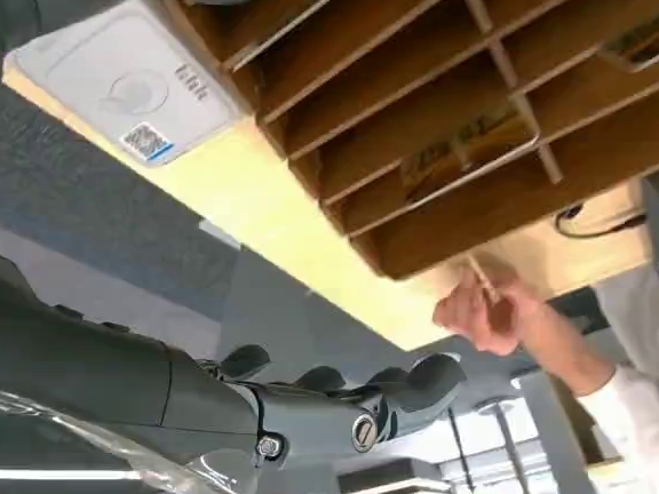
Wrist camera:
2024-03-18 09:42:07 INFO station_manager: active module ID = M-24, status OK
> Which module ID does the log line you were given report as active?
The active module ID is M-24.
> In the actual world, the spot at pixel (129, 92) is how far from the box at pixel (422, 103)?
15.9 cm
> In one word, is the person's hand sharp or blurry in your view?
Blurry
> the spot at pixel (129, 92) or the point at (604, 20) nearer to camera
the point at (604, 20)
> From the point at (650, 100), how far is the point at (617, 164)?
3.5 cm
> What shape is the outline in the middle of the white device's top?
A circle
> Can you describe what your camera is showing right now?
A person's hand reaches toward a wooden rack with slots on a light tabletop, with a white device bearing a QR code at one end and dark gripper parts in the foreground.
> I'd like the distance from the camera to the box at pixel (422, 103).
23.5 cm
